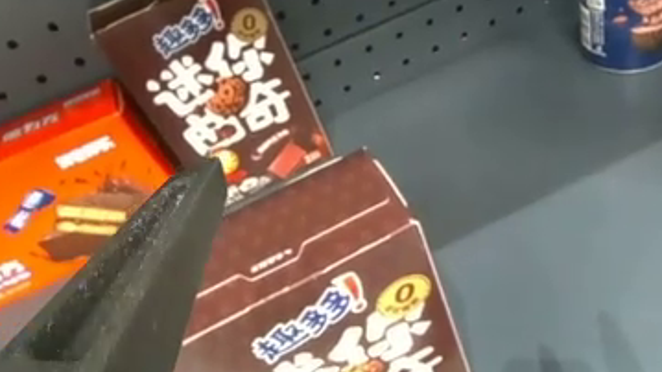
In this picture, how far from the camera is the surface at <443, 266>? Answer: 35.5 cm
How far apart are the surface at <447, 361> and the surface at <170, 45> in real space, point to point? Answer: 23.3 cm
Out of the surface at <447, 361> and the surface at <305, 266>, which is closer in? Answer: the surface at <305, 266>
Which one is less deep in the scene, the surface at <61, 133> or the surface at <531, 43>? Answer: the surface at <61, 133>
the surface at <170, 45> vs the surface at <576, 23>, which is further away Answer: the surface at <576, 23>
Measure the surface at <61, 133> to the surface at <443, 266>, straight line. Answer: 23.6 cm
